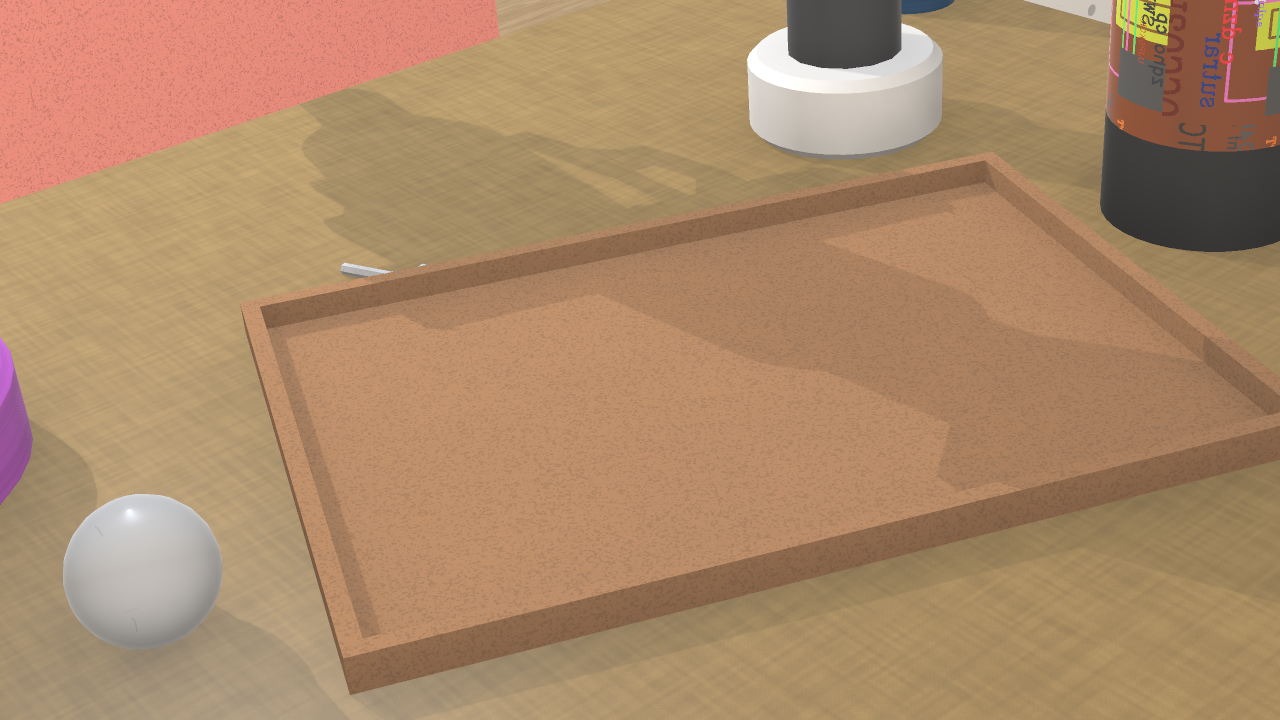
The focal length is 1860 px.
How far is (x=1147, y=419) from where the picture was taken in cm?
58.2

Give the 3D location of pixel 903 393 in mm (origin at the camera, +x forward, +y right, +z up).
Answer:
(605, 86, -11)

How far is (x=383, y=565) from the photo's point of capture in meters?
0.542

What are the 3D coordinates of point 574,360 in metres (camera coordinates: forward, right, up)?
(0.639, -0.022, 0.000)

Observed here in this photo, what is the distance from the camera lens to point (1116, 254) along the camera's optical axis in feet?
2.163

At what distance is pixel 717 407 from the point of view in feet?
1.987

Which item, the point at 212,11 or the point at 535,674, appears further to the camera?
the point at 212,11

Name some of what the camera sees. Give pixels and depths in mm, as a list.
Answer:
- ball (142, 571): 495 mm

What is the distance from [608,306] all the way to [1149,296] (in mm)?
189

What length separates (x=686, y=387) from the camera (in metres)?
0.618

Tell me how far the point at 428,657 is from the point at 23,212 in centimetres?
37.9

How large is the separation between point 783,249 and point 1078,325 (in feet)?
0.392

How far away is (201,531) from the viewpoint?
1.675 ft

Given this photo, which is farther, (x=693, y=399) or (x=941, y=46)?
(x=941, y=46)

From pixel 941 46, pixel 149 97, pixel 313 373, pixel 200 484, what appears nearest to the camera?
pixel 200 484

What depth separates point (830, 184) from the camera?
0.726 meters

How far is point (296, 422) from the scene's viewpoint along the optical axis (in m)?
0.615

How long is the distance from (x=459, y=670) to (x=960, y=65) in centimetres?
46.2
